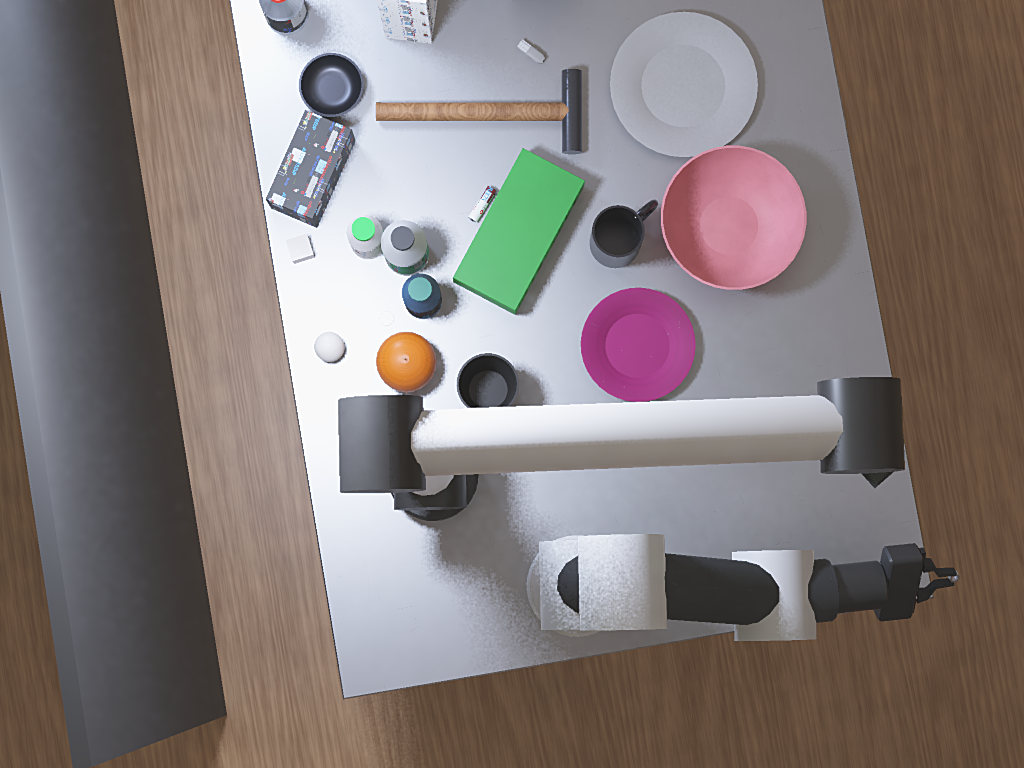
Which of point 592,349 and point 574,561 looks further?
point 592,349

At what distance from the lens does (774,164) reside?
10.305ft

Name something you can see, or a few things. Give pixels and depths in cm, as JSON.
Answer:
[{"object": "cup", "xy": [487, 382], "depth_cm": 317.2}, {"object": "mug", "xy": [619, 234], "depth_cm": 319.1}]

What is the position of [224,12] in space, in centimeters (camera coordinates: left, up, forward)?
(46.3, 59.9, 387.6)

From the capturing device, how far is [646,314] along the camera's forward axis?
3.18 m

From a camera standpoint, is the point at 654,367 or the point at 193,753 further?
the point at 193,753

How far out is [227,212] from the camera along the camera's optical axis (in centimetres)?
384.6

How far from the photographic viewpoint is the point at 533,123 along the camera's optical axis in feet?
10.53

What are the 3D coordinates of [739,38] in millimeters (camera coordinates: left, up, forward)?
(-303, 460, 3205)

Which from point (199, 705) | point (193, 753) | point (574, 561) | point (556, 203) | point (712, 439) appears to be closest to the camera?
point (712, 439)

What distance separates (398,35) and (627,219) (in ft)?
1.28

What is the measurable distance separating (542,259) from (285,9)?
464mm

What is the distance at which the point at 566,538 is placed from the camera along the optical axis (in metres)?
3.12

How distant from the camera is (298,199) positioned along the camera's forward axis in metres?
3.12

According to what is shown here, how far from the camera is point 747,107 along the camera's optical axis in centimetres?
319.7

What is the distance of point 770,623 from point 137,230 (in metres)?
1.29

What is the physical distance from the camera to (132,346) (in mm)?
3408

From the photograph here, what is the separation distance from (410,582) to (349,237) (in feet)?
1.50
